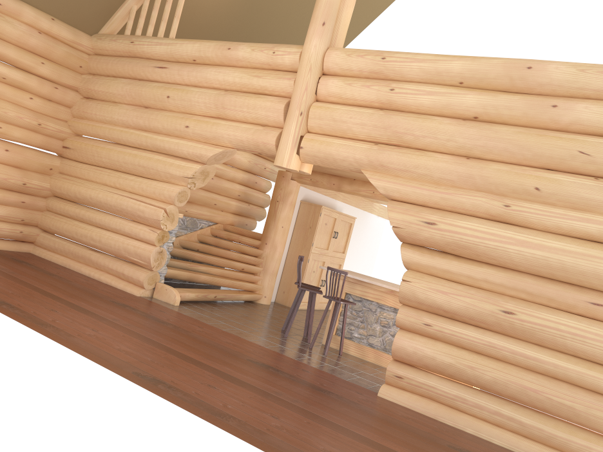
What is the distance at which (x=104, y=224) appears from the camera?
10239 mm

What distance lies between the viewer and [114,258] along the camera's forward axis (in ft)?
33.2

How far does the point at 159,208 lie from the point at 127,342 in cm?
339

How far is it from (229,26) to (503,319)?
9.17 meters

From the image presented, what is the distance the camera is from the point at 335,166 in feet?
26.7

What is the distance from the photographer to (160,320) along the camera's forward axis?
323 inches

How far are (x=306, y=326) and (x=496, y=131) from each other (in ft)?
15.3

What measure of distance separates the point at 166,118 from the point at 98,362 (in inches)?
207

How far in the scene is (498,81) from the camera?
280 inches

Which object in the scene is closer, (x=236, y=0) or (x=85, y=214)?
(x=85, y=214)

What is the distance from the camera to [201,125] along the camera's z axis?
9.36 meters

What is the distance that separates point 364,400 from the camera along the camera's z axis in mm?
6764

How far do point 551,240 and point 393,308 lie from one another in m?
3.18

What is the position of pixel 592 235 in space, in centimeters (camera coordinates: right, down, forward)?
(322, 10, 634)

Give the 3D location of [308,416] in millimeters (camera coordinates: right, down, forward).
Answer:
(73, 1892, 5669)

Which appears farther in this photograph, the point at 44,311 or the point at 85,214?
the point at 85,214

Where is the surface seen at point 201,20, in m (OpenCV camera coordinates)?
(-2.13, -4.40, 12.23)

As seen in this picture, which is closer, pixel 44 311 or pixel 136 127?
pixel 44 311

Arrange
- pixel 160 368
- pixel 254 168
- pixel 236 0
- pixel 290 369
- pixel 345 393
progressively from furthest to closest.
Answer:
pixel 254 168, pixel 236 0, pixel 290 369, pixel 345 393, pixel 160 368

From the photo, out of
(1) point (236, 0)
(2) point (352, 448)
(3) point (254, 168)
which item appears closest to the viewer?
(2) point (352, 448)

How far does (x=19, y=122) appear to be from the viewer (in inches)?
406

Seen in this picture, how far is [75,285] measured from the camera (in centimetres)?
907

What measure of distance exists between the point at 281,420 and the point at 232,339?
9.67 ft
